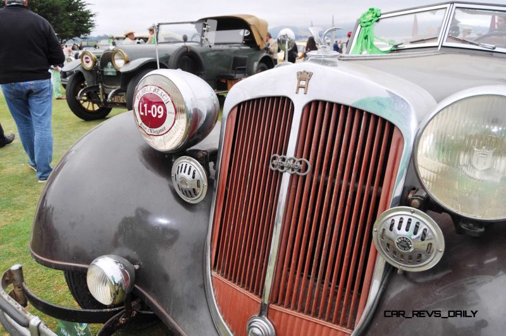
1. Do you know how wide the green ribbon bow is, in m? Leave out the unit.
0.20
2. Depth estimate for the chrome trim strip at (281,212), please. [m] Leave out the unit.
1.68
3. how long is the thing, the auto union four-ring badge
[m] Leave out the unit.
0.12
